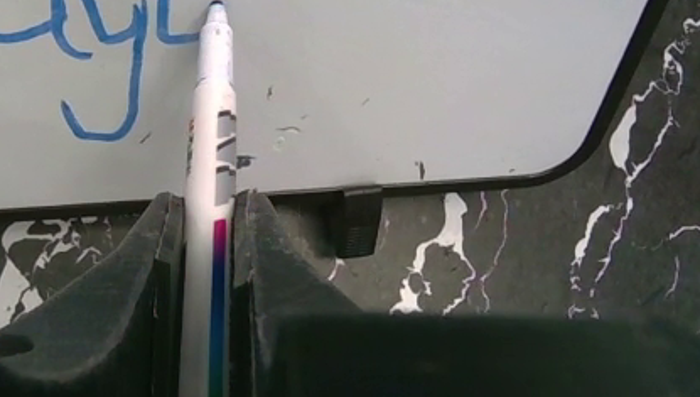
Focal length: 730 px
depth reading for point (280,26) = 18.7 cm
point (503,80) distance from lens = 21.6 cm
depth to point (297,183) = 23.2 cm
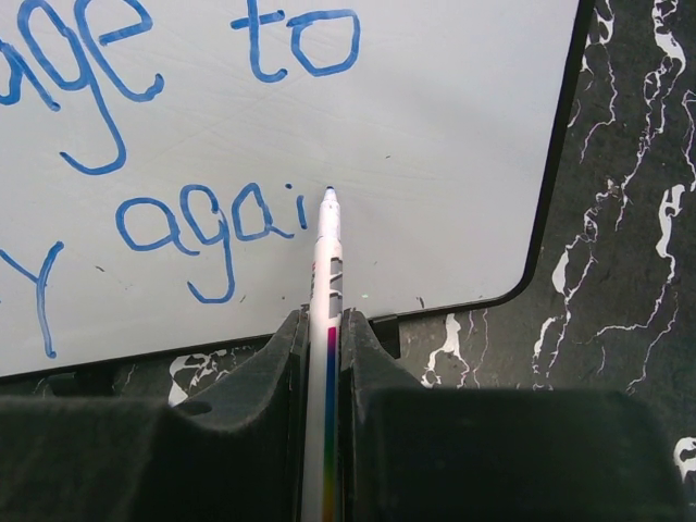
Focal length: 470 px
depth reading for point (328,376) = 12.0 cm
point (695,436) distance from lens = 26.7 cm
depth to point (671,260) = 29.1 cm
